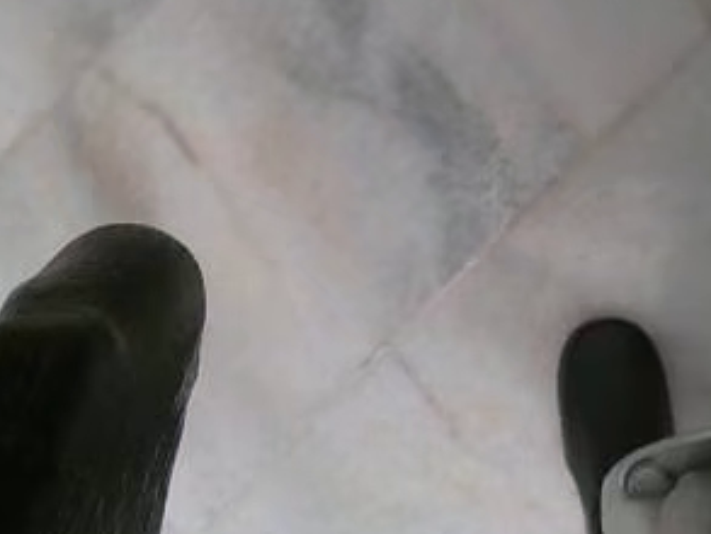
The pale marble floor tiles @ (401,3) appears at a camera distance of 61.7 centimeters.
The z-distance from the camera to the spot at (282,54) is 63.2 centimeters.
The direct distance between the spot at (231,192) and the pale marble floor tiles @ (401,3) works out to 16.1 centimeters.
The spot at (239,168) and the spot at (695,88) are 29.1 centimeters apart.
